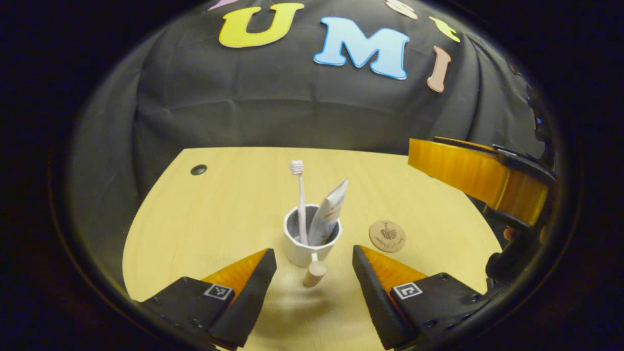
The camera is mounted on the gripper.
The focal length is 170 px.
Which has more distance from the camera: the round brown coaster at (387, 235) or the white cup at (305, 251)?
the round brown coaster
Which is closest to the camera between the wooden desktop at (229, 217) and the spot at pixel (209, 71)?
the wooden desktop at (229, 217)
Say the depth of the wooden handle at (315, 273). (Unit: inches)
roughly 5.5 inches
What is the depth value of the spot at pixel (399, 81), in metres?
roughly 0.562 metres
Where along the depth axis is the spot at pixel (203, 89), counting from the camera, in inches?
roughly 18.4 inches
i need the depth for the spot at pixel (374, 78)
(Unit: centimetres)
roughly 54.7 centimetres
